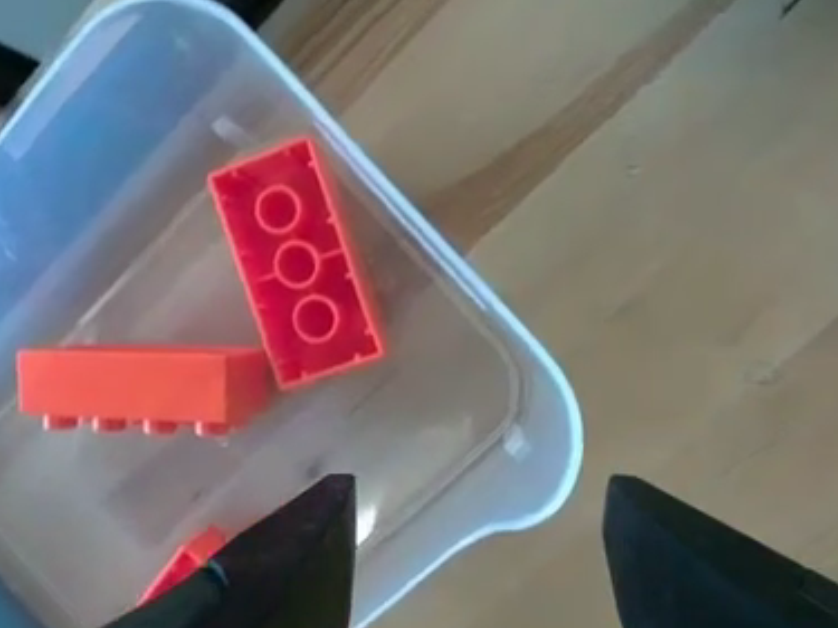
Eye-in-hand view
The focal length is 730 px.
In image pixels, stepping by dx = x of the orange rectangular plastic brick at pixel 162,389 minus x of the red block at pixel 300,269 moves you which way, right or left?
left

Imagine looking back at the camera from the far side of the scene. Would the orange rectangular plastic brick at pixel 162,389 be on your right or left compared to the red block at pixel 300,269?
right

